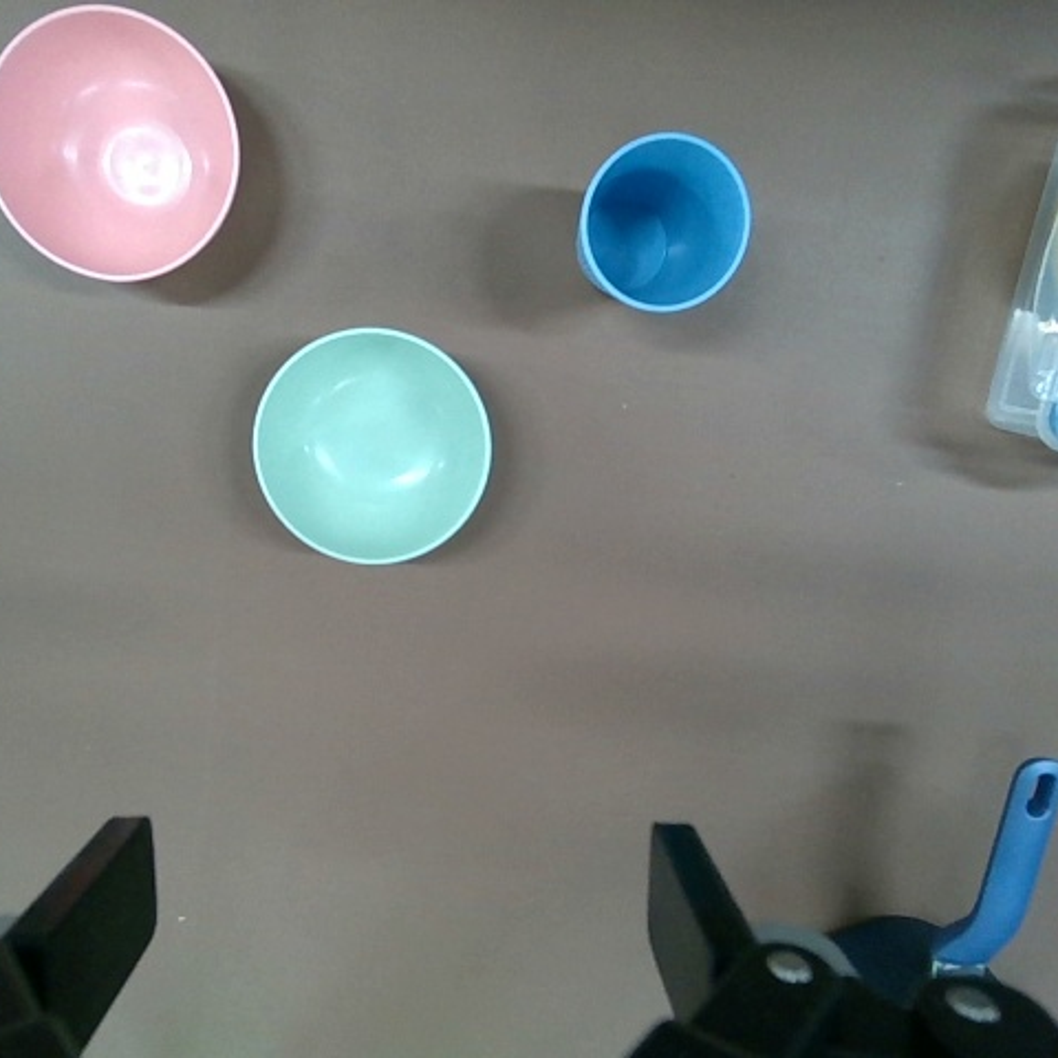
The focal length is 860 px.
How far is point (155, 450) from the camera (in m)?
0.54
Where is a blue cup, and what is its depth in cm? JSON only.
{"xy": [664, 221], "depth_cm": 50.7}
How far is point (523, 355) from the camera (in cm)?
52.9
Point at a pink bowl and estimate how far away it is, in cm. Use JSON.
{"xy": [111, 144], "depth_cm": 48.4}
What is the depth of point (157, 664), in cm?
56.7
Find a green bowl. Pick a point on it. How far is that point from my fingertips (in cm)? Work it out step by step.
Where the fingertips would meet: pixel (410, 843), depth ≈ 16.4 cm
Green bowl: pixel (369, 419), depth ≈ 53.2 cm
Ahead = object depth − fingertip depth = 53.2 − 16.4 = 36.8 cm
Right of the fingertips ≈ -5.0 cm
Down from the fingertips ≈ -13.0 cm
Straight-line distance = √(ahead² + right² + down²) = √(36.8² + (-5.0)² + (-13.0)²) = 39.3 cm
